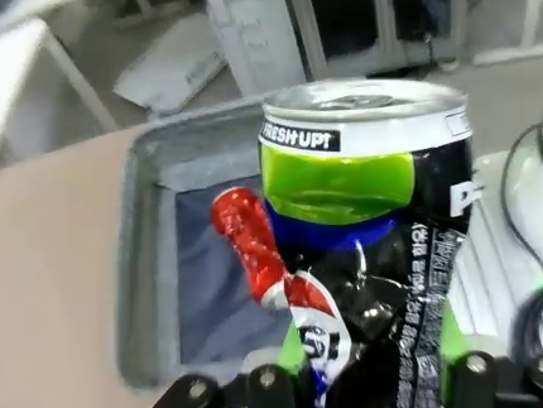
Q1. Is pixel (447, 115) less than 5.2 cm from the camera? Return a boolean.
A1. false

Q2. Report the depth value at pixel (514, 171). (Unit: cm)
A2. 57.2 cm

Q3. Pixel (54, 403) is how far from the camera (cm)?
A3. 42.9 cm

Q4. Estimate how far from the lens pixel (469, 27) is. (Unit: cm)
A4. 177.1 cm

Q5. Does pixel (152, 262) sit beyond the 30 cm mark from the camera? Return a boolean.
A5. true

